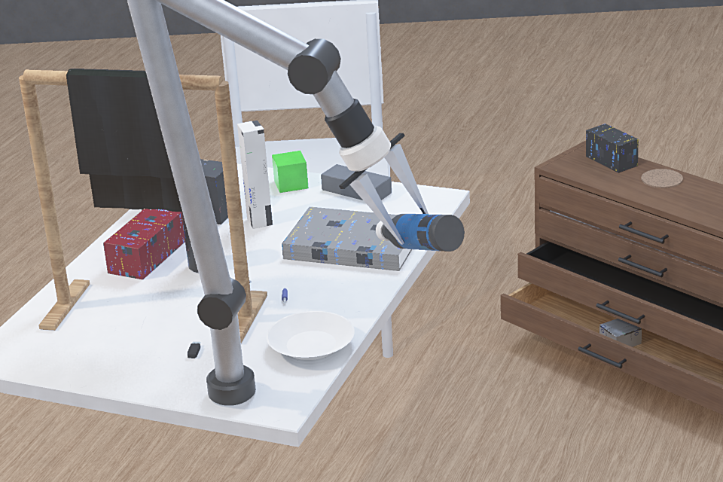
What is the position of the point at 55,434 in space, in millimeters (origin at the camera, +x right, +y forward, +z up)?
(-765, 3909, -483)

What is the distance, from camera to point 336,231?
2.869 metres

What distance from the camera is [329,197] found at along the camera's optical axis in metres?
3.068

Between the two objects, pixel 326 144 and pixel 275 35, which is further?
pixel 326 144

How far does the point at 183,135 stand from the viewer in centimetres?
225.2

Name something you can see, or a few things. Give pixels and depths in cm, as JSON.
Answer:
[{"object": "box", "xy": [144, 243], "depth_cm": 280.1}, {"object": "plate", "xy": [310, 334], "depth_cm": 260.7}]

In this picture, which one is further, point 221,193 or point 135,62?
point 135,62

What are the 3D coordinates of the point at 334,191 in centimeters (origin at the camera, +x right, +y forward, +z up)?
(-5.4, 308.2, 9.7)

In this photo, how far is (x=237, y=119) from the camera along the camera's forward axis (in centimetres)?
422.9

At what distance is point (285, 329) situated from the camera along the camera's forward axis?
2609 mm

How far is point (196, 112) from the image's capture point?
567.9 centimetres

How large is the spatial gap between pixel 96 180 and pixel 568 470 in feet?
5.005

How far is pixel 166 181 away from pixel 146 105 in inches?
6.00

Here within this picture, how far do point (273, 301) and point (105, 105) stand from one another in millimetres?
462

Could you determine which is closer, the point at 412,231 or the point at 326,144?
the point at 412,231

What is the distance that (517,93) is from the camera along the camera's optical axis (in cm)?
566.7

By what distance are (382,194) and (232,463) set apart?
101.1 centimetres

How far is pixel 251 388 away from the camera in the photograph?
244.4 cm
